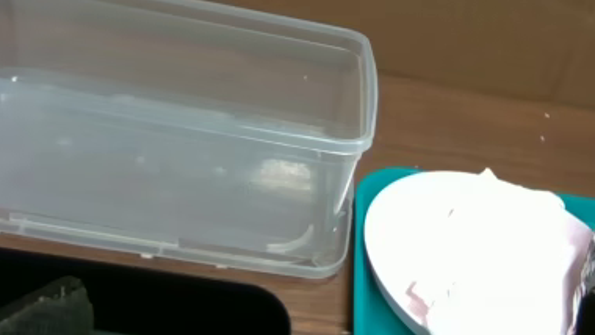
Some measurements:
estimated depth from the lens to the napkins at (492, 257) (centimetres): 35.9
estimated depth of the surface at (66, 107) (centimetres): 26.8
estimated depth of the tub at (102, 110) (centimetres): 26.5
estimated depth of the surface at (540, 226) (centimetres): 38.7
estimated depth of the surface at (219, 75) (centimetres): 44.0
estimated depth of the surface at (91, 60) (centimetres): 44.4
